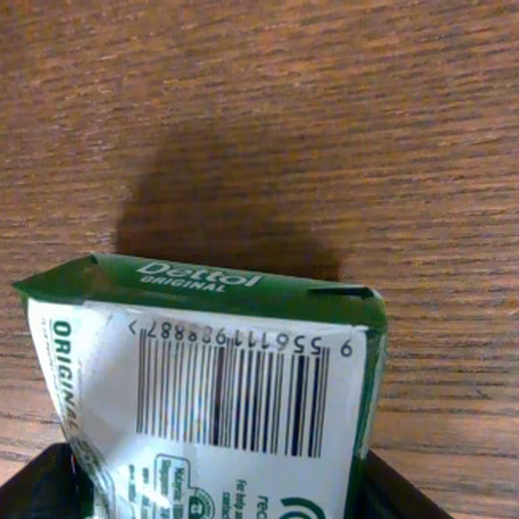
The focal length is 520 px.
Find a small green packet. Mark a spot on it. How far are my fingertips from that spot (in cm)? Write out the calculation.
Where the fingertips would meet: at (205, 468), depth ~ 9.5 cm
Small green packet: at (211, 364), depth ~ 6.6 cm
Ahead = object depth - fingertip depth = 6.6 - 9.5 = -2.9 cm
Right of the fingertips ~ 0.1 cm
Down from the fingertips ~ -2.4 cm
Straight-line distance = sqrt(ahead**2 + right**2 + down**2) = sqrt((-2.9)**2 + 0.1**2 + (-2.4)**2) = 3.8 cm
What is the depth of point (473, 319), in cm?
8.4
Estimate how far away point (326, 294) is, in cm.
7.0
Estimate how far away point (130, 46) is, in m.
0.09
